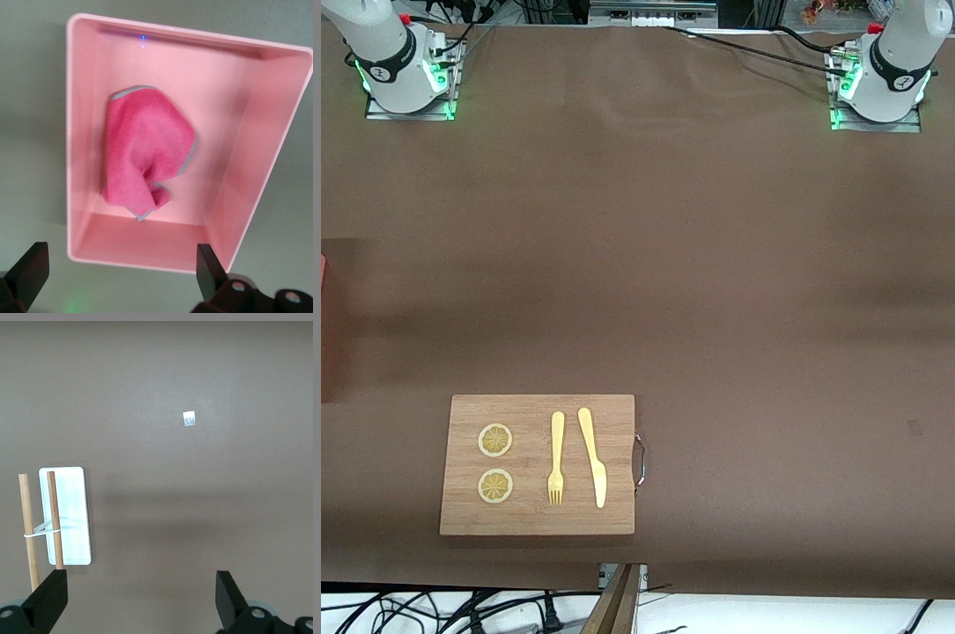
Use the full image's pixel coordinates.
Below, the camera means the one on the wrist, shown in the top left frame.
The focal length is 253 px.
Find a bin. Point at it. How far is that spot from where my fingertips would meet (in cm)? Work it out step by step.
Where the fingertips would meet: at (125, 249), depth ≈ 16.4 cm
Bin: at (245, 189), depth ≈ 35.7 cm
Ahead = object depth - fingertip depth = 35.7 - 16.4 = 19.3 cm
Right of the fingertips ≈ 15.7 cm
Down from the fingertips ≈ -1.5 cm
Distance = √(ahead² + right² + down²) = √(19.3² + 15.7² + (-1.5)²) = 24.9 cm
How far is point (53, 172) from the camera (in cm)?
42.2
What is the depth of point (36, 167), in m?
0.419
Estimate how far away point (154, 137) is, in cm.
36.3
